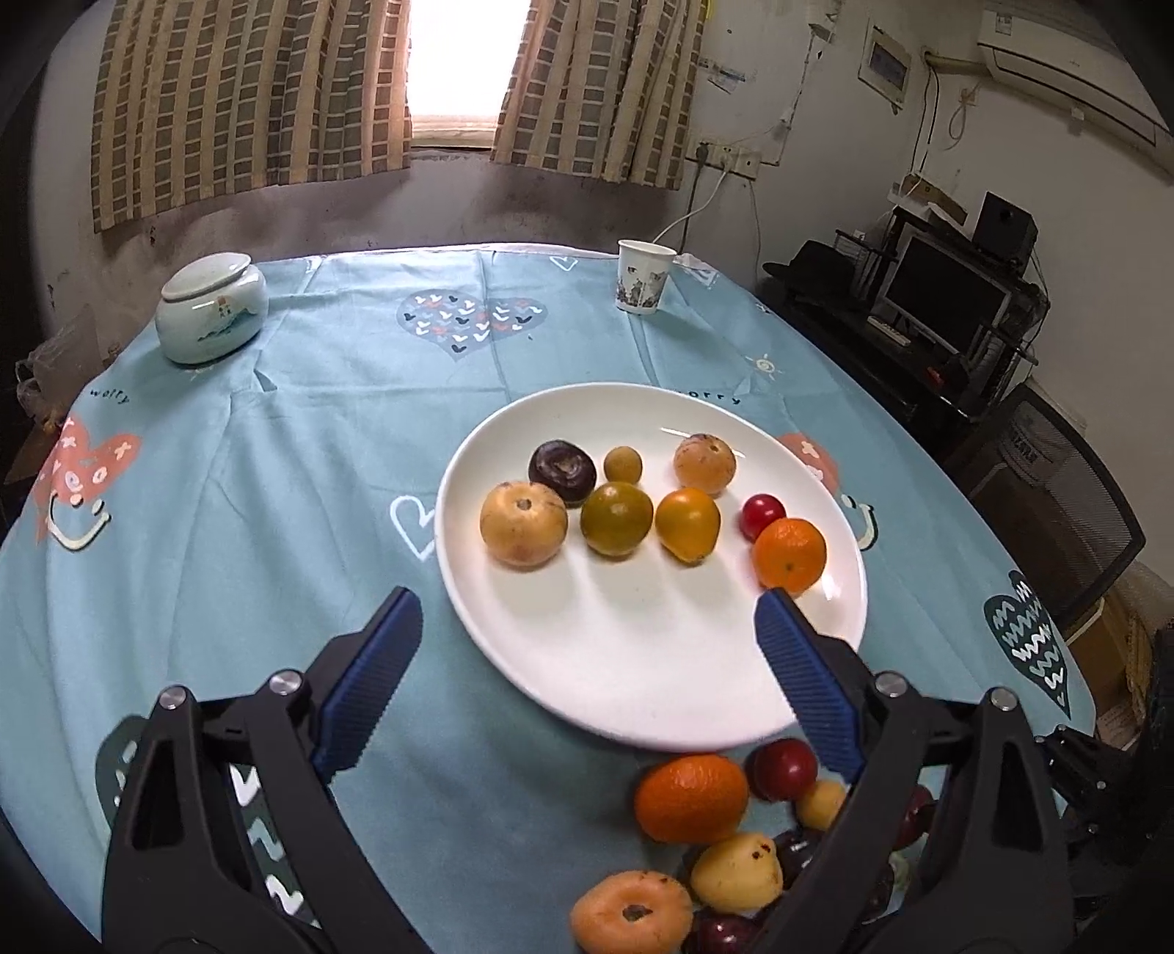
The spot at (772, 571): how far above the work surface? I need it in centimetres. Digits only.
2.3
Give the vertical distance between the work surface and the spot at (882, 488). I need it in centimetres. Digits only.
0.0
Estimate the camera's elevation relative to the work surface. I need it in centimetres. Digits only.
20.7
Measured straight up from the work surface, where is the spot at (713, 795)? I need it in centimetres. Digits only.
3.8
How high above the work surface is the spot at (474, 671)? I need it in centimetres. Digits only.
0.0
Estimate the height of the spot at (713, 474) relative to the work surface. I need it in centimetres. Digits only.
2.8
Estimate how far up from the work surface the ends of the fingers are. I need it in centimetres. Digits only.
9.4
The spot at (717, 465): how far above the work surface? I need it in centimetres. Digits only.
3.2
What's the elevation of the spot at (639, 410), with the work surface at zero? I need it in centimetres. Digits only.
2.0
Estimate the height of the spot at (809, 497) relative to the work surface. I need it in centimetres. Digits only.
2.1
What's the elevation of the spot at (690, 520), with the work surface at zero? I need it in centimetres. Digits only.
3.2
